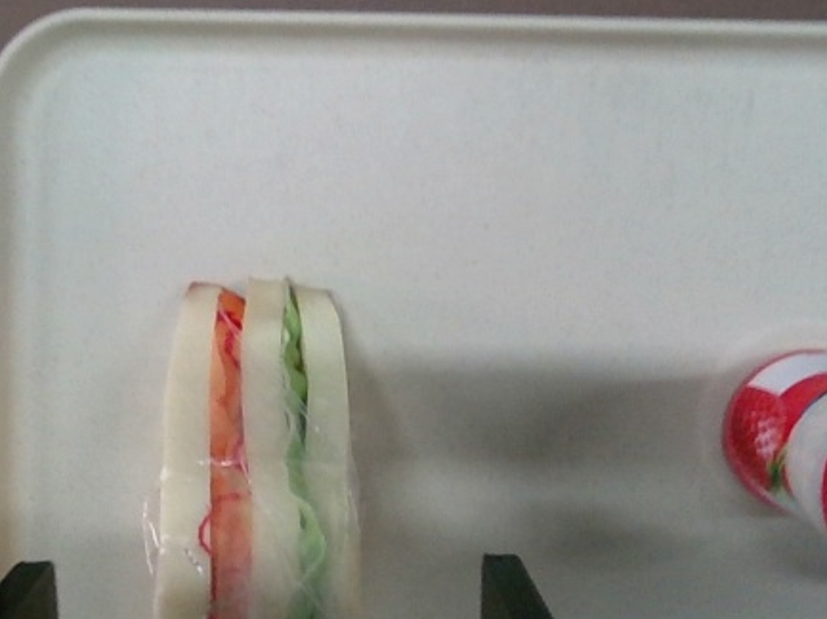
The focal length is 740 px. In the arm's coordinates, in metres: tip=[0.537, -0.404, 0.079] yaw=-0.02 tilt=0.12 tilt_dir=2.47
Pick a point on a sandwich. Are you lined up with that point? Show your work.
Sandwich: at (256, 499)
Going straight down, the gripper lands at: (271, 516)
Gap right in the picture ≈ -0.004 m
Gap up in the picture ≈ 0.003 m
Picture right, in the arm's axes = (cos(yaw), sin(yaw)) = (cos(-0.02), sin(-0.02)) = (1.000, -0.020)
Picture up, in the arm's axes = (-sin(yaw), cos(yaw)) = (0.020, 1.000)
Move = gap right * picture right + gap up * picture up = -0.004 * (1.000, -0.020) + 0.003 * (0.020, 1.000) = (-0.004, 0.003) m
Target = tip + move = (0.537, -0.404) + (-0.004, 0.003) = (0.533, -0.401) m
Length of the move = sqrt((-0.004)^2 + 0.003^2) = 0.005 m
Lined up (within 0.02 m)? 0.005 < 0.02, so yes
